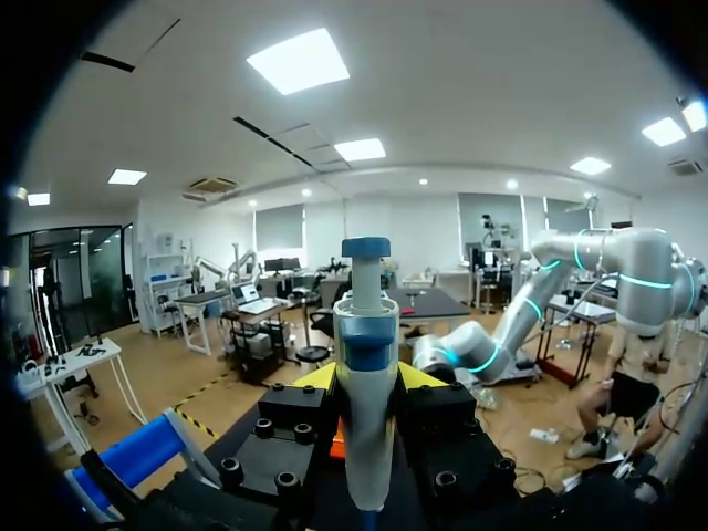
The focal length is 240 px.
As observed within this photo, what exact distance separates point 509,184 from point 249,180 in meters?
4.911

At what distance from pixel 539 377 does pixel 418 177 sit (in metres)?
3.580

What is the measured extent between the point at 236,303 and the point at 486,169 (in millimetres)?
3939

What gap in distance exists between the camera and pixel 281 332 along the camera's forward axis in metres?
2.543

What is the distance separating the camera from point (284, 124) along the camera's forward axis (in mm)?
1959

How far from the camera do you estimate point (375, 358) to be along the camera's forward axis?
9.2 centimetres

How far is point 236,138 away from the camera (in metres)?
2.019

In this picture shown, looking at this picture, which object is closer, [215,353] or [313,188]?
[215,353]

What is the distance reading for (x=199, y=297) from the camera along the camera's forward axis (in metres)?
2.768

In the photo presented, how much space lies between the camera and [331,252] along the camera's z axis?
5.463 metres

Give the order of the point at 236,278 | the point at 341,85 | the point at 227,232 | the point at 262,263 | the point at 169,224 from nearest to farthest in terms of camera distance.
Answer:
the point at 341,85
the point at 236,278
the point at 169,224
the point at 227,232
the point at 262,263

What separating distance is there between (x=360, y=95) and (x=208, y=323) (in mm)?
4457

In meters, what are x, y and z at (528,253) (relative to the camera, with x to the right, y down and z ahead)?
(1.464, -0.210, 1.751)

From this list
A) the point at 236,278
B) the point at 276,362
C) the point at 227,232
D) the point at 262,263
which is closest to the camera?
the point at 276,362

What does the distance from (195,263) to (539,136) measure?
4.380 m

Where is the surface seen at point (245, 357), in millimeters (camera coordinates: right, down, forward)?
(-1349, 904, 2273)

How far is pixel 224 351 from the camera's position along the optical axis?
101.42 inches

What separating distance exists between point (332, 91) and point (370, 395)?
2.173m

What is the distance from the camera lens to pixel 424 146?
107.57 inches

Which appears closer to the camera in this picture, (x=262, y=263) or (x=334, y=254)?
(x=334, y=254)

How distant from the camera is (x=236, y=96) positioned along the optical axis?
1289 millimetres

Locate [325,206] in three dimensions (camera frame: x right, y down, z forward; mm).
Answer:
(-950, -1684, 5367)

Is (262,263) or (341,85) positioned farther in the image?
(262,263)
